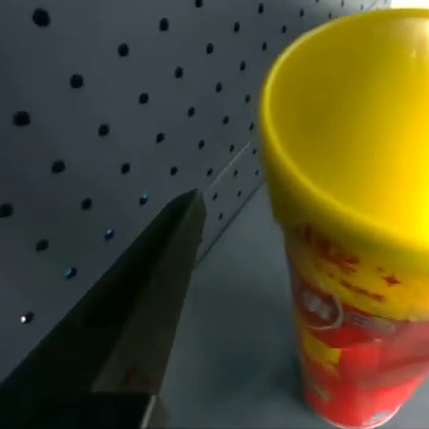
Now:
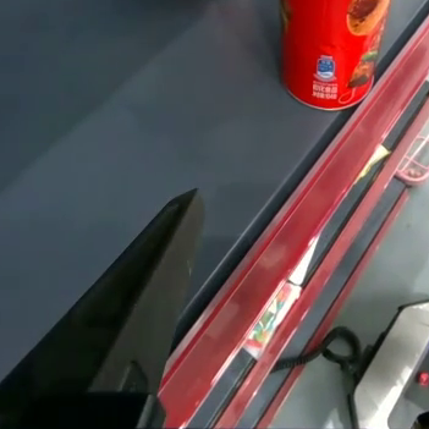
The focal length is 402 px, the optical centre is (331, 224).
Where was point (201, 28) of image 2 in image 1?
out of view
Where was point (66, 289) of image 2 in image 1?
out of view
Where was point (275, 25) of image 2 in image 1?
out of view
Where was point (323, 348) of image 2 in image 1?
out of view
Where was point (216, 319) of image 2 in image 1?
out of view
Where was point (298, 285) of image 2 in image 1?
out of view
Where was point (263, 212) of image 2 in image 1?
out of view
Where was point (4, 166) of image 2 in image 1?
out of view
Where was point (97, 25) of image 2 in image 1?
out of view
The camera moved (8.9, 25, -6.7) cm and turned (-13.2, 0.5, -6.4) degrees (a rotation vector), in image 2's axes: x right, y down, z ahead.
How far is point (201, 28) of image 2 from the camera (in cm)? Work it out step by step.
In image 1: out of view, so can't triangulate
Depth by eye ≈ 30.8 cm
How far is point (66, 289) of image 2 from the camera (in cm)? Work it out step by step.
In image 1: out of view, so can't triangulate
Depth by eye ≈ 22.4 cm
